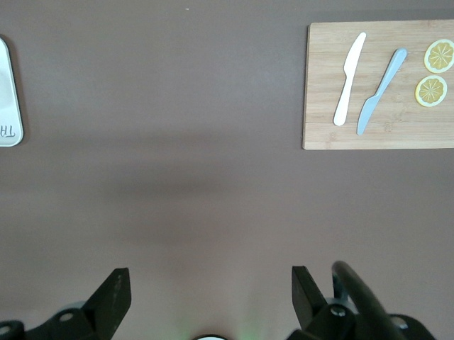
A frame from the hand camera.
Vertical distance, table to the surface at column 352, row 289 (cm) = 47.1
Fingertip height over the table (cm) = 42.0
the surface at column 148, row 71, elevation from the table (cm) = 0.0
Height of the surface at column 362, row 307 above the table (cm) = 48.1
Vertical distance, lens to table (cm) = 56.5
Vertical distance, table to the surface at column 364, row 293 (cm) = 47.5
